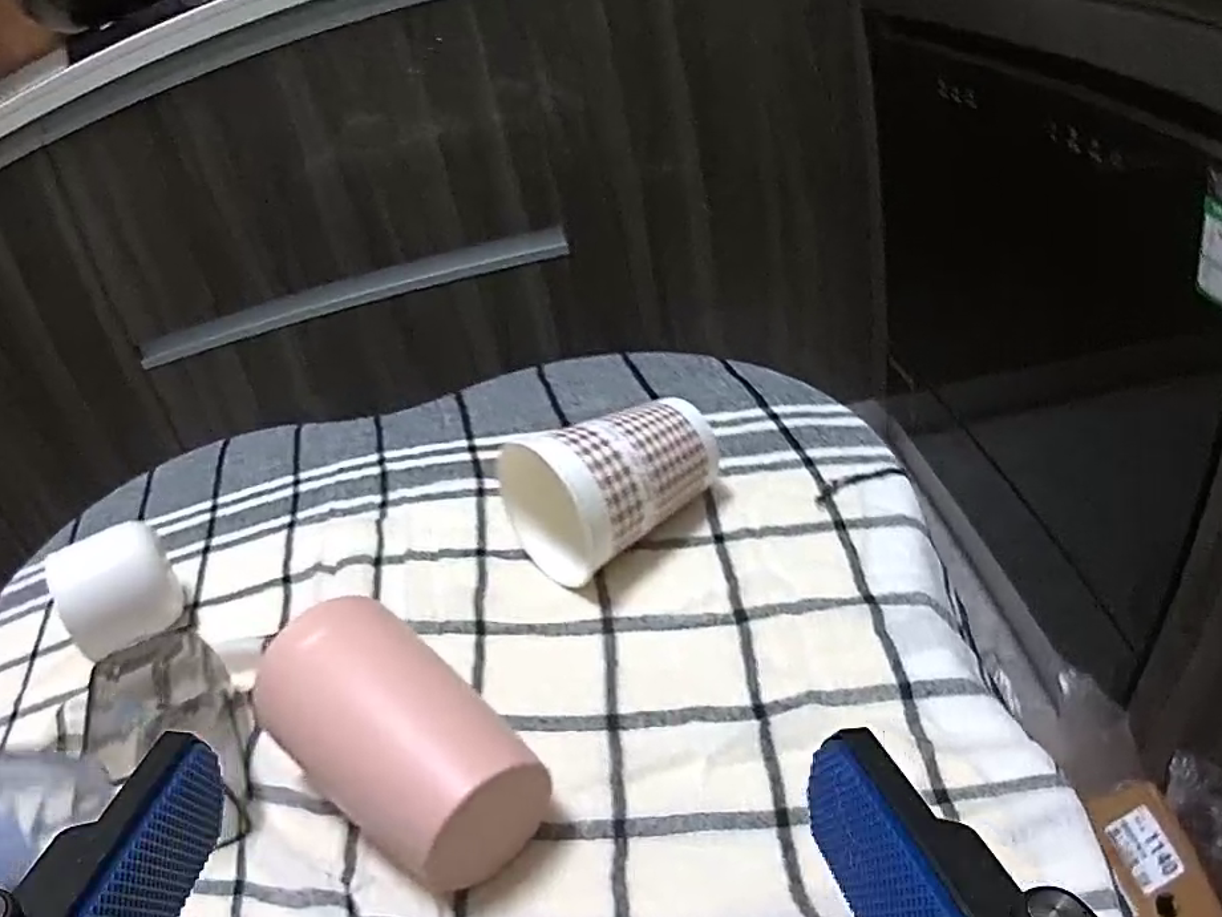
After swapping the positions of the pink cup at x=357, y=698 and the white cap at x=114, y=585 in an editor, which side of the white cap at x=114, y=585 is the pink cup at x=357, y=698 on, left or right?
left
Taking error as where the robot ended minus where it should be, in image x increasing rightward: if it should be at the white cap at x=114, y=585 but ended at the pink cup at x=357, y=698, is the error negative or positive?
positive
